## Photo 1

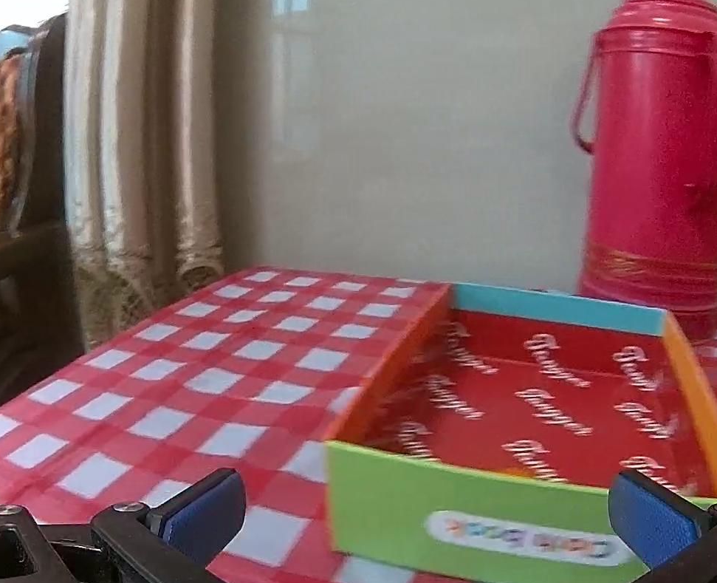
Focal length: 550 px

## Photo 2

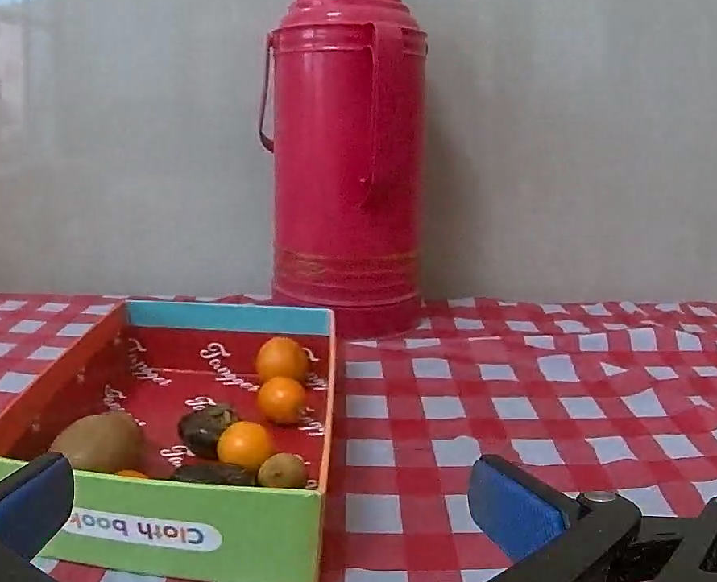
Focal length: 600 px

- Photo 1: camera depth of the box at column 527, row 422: 32.3 cm
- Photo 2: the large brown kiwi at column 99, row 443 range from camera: 27.4 cm
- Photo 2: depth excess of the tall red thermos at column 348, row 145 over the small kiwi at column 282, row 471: 20.5 cm
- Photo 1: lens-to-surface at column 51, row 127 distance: 69.8 cm
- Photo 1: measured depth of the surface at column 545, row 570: 18.5 cm
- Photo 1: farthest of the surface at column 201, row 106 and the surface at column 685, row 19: The surface at column 201, row 106
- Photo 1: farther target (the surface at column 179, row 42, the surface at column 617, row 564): The surface at column 179, row 42
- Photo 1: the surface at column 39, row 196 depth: 70.6 cm
